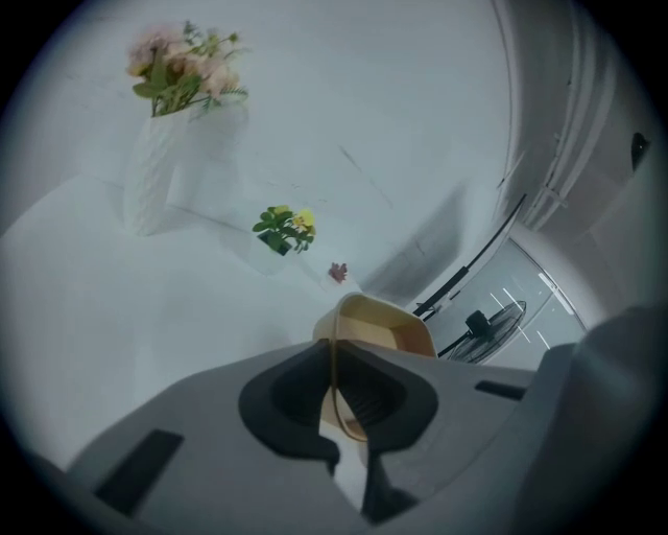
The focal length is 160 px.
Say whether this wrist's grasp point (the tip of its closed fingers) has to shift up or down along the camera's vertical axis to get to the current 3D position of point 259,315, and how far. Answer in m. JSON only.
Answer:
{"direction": "down", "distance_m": 0.034}

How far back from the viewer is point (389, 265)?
900 millimetres

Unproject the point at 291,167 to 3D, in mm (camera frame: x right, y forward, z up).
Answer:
(-92, 322, 223)

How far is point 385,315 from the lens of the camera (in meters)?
0.172

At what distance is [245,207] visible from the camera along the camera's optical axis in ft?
1.109

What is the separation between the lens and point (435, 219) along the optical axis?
77.8 centimetres

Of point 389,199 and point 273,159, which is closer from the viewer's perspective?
point 273,159

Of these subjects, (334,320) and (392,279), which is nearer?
(334,320)

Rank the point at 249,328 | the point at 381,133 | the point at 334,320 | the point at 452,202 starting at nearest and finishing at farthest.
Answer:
the point at 334,320
the point at 249,328
the point at 381,133
the point at 452,202

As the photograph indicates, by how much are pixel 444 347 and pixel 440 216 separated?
2.263 metres

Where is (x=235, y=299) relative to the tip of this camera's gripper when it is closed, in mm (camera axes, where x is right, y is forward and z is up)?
(-174, 133, -6)

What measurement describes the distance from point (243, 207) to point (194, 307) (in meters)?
0.251

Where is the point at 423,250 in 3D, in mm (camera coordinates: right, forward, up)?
(613, 973, 98)

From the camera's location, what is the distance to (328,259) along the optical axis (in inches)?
24.02

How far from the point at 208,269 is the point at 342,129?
41.1cm

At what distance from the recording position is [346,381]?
0.290 feet

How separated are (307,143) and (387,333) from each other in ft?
1.293

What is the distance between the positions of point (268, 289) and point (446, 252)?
4.926ft

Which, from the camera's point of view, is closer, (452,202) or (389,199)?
(389,199)

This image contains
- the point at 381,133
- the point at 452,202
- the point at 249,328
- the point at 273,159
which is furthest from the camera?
the point at 452,202

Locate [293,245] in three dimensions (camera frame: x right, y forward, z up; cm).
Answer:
(-8.0, 32.2, 4.1)

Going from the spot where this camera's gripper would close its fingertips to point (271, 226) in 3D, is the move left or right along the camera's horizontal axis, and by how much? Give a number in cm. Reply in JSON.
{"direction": "left", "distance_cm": 11.9}

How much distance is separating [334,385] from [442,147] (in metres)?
0.746

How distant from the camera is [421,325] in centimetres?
18.6

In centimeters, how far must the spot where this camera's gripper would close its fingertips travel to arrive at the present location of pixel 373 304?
6.0

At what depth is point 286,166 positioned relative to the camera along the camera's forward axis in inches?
12.41

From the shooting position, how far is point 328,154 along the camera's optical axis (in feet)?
1.091
